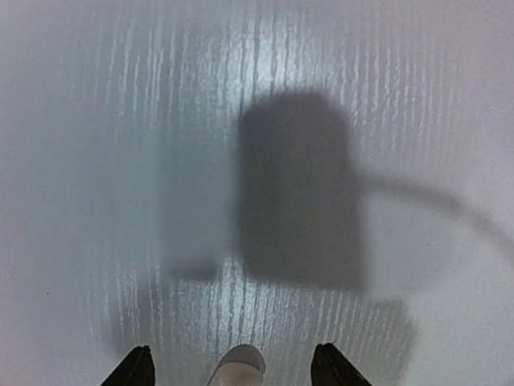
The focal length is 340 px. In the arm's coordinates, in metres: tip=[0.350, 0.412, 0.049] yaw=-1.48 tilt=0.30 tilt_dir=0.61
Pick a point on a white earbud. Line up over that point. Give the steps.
White earbud: pixel (237, 377)
Where the gripper would land: (244, 312)
Gap right in the image: about -0.002 m
Gap up in the image: about -0.030 m
Image right, in the arm's axes = (cos(yaw), sin(yaw)) = (cos(-1.48), sin(-1.48)) = (0.091, -0.996)
Image up, in the arm's axes = (-sin(yaw), cos(yaw)) = (0.996, 0.091)
Move = gap right * image right + gap up * image up = -0.002 * (0.091, -0.996) + (-0.030) * (0.996, 0.091) = (-0.030, -0.001) m
Goal = tip + move = (0.350, 0.412) + (-0.030, -0.001) = (0.320, 0.411) m
Length of the move = sqrt((-0.030)^2 + (-0.001)^2) = 0.030 m
Lined up to begin with (within 0.02 m)? 0.030 >= 0.02, so no
